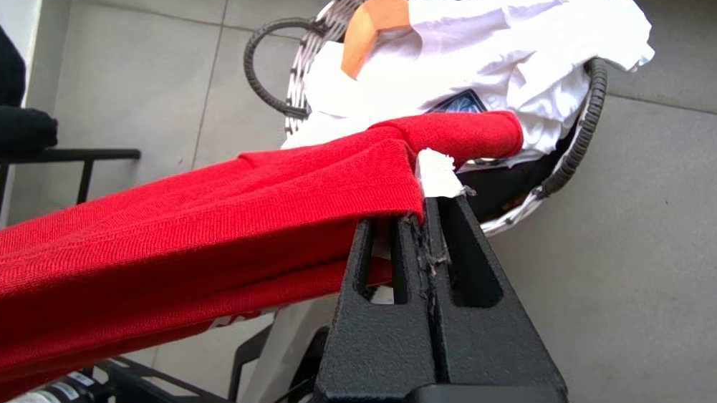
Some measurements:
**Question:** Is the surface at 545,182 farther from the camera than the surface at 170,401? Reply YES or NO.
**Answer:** NO.

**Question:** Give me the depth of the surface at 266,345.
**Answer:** 792 mm.

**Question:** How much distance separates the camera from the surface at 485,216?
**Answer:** 534 mm.

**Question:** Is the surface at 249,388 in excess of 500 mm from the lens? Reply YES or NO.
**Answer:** YES.

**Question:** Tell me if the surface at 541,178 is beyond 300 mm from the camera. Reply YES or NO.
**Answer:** YES.

